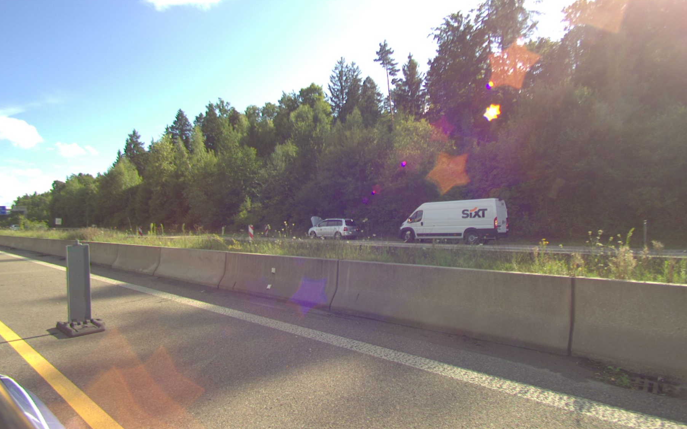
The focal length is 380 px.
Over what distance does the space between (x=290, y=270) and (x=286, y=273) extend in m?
0.12

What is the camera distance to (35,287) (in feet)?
30.2

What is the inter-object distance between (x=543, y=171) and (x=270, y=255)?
21.9 meters

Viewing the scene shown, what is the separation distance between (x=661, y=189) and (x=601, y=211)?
9.44 feet

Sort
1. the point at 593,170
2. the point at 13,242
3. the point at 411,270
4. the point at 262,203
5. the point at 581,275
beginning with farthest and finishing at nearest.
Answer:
the point at 262,203 > the point at 13,242 > the point at 593,170 > the point at 411,270 > the point at 581,275

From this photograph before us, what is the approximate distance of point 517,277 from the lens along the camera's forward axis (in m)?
4.62

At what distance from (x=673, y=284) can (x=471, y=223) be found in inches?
700

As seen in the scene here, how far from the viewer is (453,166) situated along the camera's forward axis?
2782 centimetres

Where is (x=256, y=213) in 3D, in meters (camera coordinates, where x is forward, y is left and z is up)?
(44.72, 10.30, 0.09)

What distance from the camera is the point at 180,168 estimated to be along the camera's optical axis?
5366 centimetres

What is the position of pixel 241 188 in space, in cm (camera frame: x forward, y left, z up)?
(4878, 1327, 323)

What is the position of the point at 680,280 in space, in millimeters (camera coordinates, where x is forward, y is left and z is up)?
(3977, -3465, -659)

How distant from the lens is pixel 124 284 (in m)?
9.26

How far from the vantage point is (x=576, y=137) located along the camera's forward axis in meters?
22.5

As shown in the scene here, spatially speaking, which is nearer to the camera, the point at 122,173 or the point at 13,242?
the point at 13,242

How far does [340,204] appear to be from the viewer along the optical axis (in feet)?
117

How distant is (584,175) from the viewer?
23320 millimetres

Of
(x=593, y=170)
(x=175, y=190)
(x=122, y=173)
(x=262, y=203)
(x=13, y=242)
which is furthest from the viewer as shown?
(x=122, y=173)

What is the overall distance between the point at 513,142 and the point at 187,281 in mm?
22776

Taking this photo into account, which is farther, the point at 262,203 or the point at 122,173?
the point at 122,173

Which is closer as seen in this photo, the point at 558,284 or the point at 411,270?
the point at 558,284

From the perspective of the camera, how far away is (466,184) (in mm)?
27555

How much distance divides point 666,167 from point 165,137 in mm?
61189
